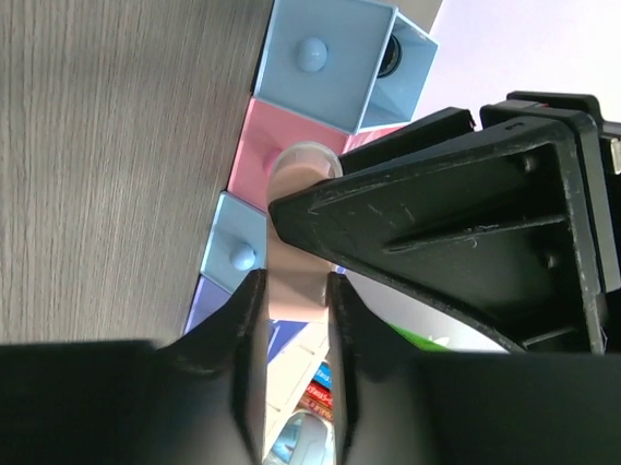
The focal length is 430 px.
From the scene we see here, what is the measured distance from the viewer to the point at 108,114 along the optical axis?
0.194 meters

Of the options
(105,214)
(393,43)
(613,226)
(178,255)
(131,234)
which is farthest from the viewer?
(393,43)

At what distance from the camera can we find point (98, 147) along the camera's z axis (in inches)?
7.80

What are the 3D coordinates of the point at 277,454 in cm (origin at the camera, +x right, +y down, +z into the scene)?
(-4.3, 29.0, 56.0)

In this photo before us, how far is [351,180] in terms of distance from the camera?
4.81 inches

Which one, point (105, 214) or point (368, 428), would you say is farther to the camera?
point (105, 214)

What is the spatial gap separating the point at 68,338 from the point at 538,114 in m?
0.258

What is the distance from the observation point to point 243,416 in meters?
0.085

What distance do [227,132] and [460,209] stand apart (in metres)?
0.199

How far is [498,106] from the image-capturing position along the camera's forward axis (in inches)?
5.47

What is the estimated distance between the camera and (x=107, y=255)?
0.240 meters

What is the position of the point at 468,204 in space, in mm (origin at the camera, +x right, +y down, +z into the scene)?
(45, -8, 120)

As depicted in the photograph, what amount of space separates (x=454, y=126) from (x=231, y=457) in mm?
132

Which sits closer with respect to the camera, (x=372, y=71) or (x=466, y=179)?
(x=466, y=179)

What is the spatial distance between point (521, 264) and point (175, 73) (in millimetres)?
185

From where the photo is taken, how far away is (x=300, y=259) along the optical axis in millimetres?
144

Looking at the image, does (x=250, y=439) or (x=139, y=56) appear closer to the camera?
(x=250, y=439)

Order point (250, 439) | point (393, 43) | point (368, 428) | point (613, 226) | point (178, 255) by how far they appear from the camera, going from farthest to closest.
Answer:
1. point (393, 43)
2. point (178, 255)
3. point (613, 226)
4. point (250, 439)
5. point (368, 428)

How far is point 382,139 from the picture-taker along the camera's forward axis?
0.163 meters

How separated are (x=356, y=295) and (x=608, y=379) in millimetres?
82

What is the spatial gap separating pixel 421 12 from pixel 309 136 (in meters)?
0.351

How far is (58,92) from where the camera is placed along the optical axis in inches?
6.59

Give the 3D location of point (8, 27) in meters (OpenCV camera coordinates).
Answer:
(-0.102, -0.069, 0.141)
